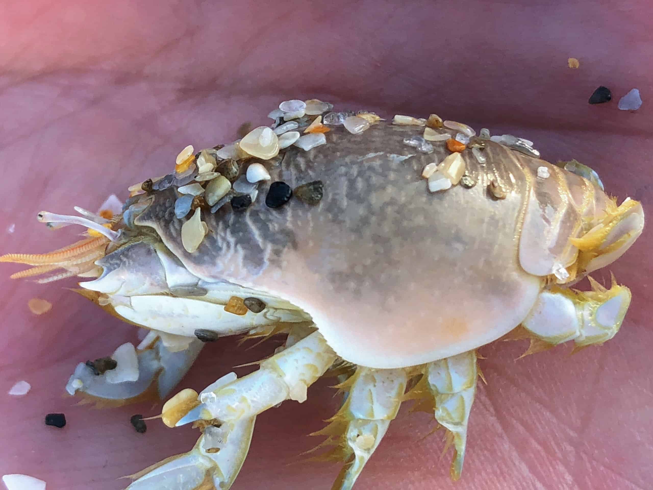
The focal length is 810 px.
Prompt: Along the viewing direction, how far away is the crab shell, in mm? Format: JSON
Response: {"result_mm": 43}

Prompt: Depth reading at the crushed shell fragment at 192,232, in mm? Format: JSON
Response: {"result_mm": 45}

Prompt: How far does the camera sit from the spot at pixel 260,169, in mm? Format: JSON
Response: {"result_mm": 45}

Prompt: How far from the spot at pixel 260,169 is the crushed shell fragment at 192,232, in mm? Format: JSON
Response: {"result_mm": 5}

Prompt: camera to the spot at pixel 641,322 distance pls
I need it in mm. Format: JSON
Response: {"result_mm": 55}

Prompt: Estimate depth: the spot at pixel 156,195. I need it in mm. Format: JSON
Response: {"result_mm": 47}

